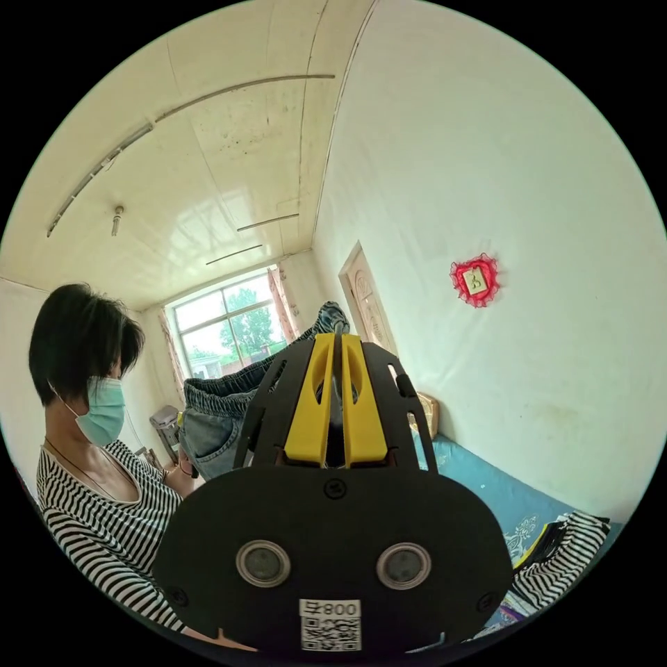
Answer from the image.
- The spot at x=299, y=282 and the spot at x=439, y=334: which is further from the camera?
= spot at x=299, y=282
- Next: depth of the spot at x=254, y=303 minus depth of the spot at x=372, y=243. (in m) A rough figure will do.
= 2.3
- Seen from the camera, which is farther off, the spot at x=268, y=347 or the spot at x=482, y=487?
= spot at x=268, y=347
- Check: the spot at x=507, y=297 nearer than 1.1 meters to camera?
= Yes
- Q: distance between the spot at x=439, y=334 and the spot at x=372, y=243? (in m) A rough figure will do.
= 0.9
